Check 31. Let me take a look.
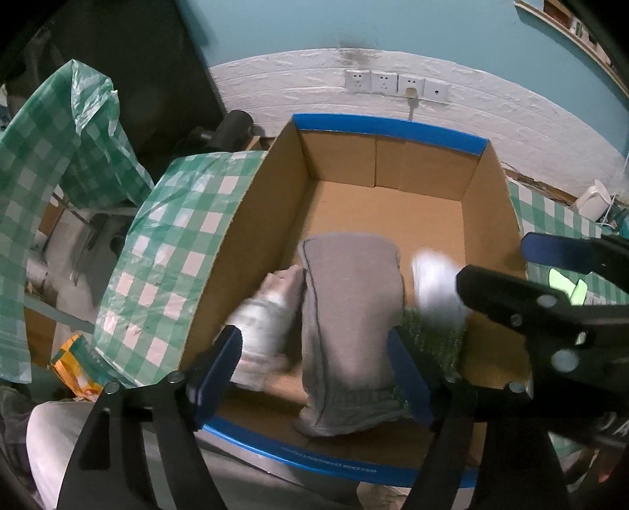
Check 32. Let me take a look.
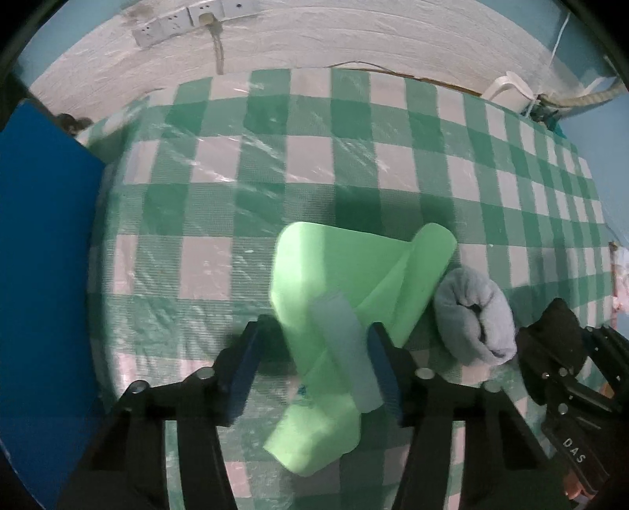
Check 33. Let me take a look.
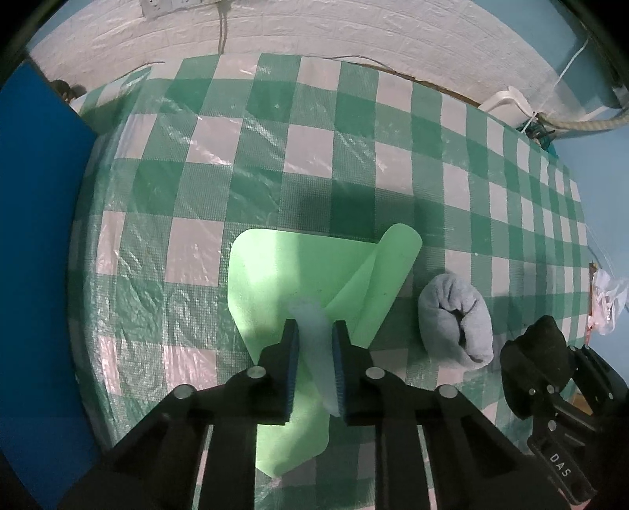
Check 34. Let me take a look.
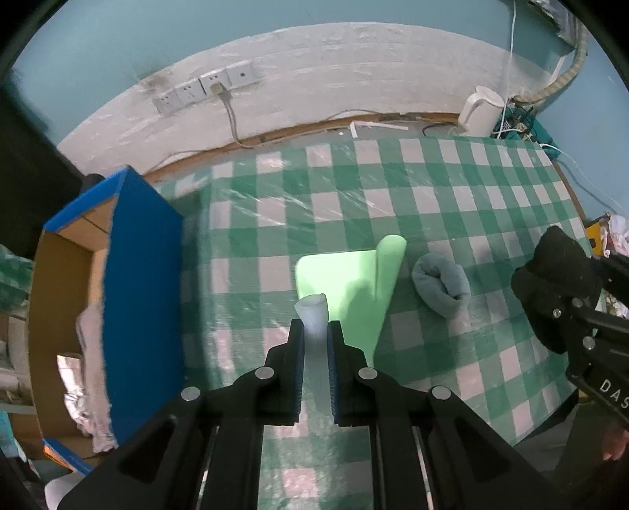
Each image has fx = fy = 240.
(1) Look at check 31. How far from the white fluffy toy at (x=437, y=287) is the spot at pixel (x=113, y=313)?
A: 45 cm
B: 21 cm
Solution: A: 45 cm
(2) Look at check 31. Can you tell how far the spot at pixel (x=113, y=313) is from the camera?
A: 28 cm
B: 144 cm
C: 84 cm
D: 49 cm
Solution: A: 28 cm
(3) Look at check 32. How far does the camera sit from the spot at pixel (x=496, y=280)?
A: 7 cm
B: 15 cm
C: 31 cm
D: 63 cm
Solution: B: 15 cm
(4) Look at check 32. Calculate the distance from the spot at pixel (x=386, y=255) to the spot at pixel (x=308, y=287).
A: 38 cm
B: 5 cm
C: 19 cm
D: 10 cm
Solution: B: 5 cm
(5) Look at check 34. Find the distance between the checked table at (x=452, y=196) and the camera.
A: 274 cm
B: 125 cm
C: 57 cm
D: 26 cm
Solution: D: 26 cm
